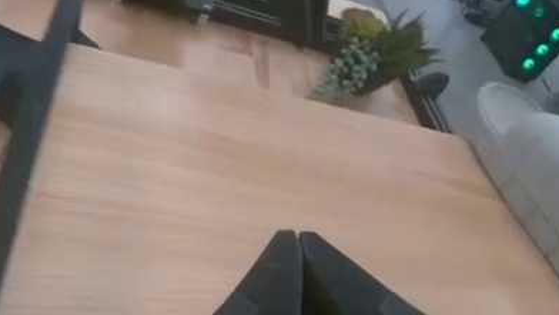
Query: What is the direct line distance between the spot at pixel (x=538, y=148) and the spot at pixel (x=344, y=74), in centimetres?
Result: It comes to 31.7 cm.
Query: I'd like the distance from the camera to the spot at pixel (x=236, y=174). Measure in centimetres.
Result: 23.5 cm or so.
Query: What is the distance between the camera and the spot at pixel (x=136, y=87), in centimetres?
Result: About 24.8 cm from the camera.
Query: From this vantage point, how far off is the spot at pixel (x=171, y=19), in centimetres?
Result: It's 58.0 cm away.
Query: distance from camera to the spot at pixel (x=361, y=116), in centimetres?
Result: Its depth is about 31.7 cm.
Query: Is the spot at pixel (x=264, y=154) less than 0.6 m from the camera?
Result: Yes.
